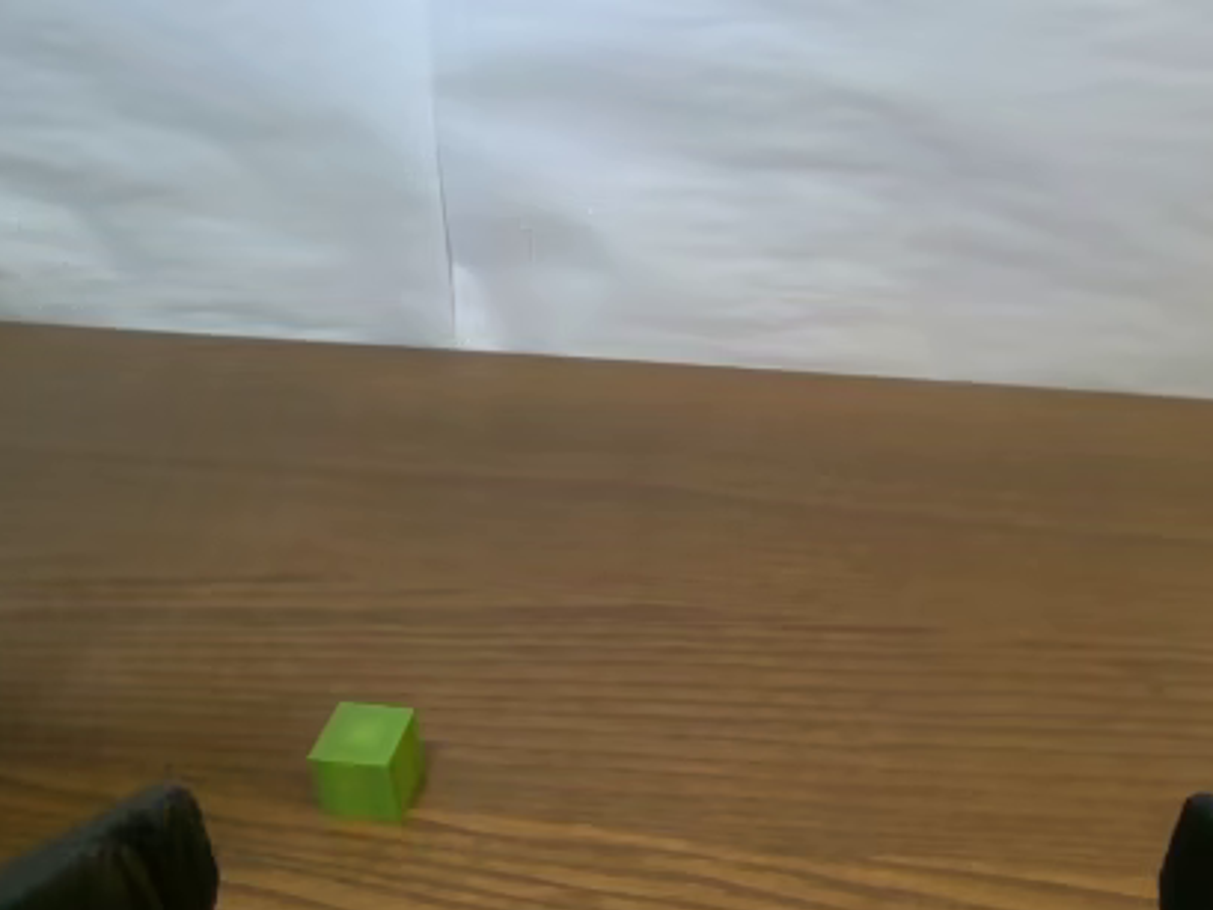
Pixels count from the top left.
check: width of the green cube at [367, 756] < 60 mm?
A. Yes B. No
A. Yes
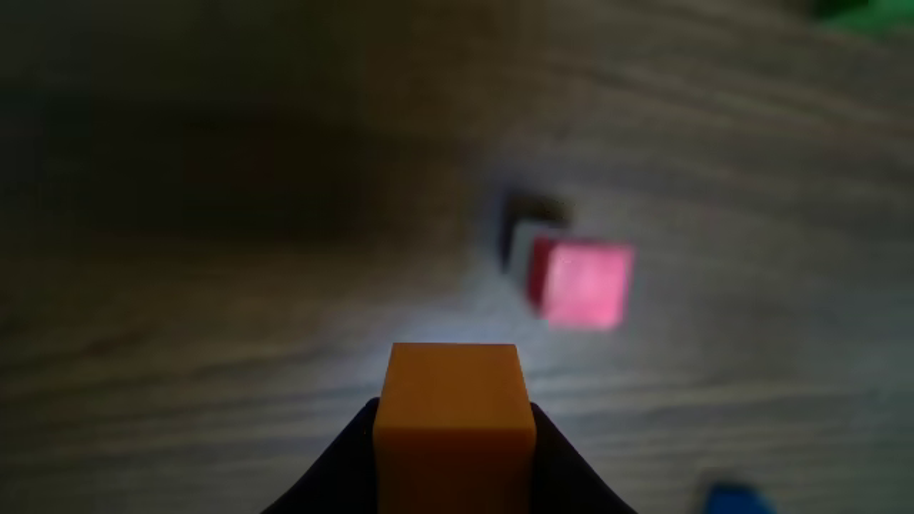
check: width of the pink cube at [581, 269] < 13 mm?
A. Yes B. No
B. No
